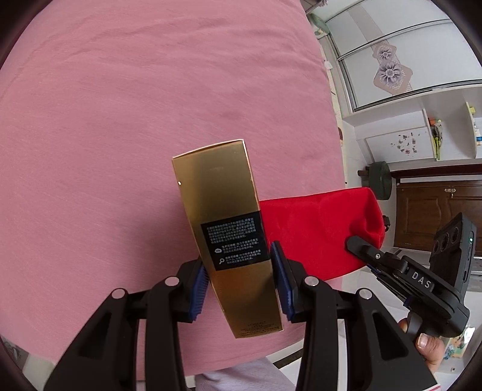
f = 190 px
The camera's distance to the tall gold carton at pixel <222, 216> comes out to 8.8 cm.
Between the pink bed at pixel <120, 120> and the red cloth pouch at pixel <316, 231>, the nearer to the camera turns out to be the red cloth pouch.
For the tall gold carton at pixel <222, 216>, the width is 3.4 cm.
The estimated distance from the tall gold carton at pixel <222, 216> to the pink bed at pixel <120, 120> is 20.4 cm.
